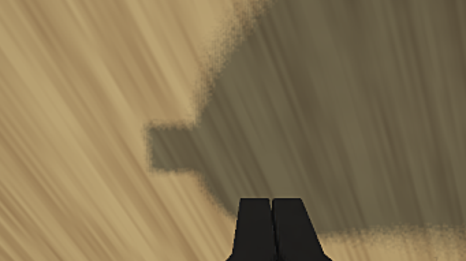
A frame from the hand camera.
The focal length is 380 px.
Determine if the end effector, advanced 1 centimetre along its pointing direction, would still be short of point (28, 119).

yes

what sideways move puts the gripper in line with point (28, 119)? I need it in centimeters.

left: 7.2

